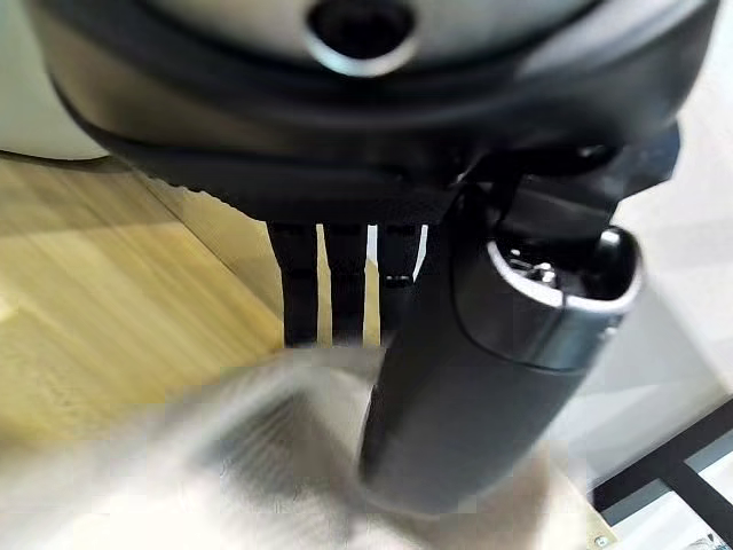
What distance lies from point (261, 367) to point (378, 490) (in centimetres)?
5.9

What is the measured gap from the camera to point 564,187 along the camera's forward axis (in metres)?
0.050

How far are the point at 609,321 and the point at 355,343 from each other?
0.325 feet

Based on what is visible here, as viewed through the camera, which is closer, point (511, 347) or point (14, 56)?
point (511, 347)

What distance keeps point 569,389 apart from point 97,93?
8.7cm

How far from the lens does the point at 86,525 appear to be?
0.073 meters

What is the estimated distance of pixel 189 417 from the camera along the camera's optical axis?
101 millimetres

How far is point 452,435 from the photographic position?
72mm

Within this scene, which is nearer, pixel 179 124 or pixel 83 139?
pixel 179 124

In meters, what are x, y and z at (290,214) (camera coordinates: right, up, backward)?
(-0.021, 0.016, -0.076)

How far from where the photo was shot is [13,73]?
0.109 m

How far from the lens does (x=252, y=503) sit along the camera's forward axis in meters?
0.097

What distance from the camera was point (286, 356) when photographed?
127 millimetres

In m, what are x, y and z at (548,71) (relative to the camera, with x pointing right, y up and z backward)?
(0.020, 0.026, -0.042)

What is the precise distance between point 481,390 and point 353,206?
0.043 m

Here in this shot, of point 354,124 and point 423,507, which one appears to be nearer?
point 354,124

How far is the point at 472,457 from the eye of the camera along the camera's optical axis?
0.074 m
